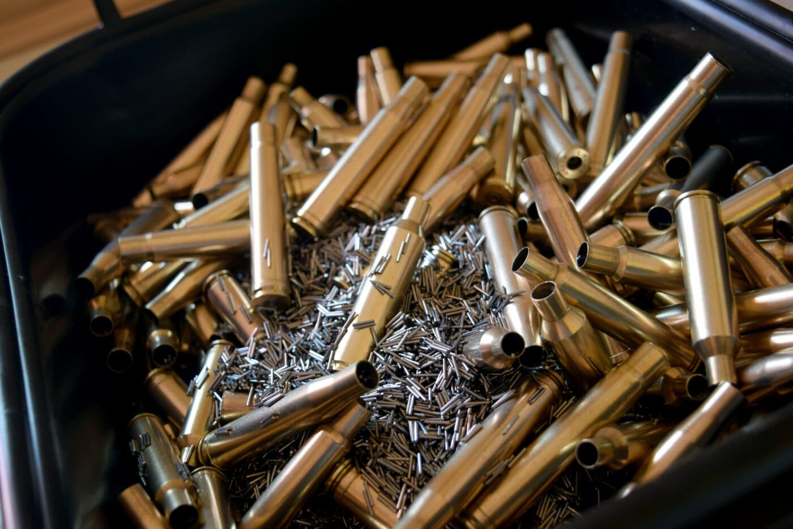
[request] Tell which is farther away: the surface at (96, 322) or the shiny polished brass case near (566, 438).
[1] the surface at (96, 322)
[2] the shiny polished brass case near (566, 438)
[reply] [1] the surface at (96, 322)
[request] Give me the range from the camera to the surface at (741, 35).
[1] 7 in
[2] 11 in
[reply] [2] 11 in
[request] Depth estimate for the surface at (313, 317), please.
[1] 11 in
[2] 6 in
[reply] [1] 11 in
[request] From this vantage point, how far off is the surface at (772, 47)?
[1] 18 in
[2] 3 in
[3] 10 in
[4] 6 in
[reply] [3] 10 in
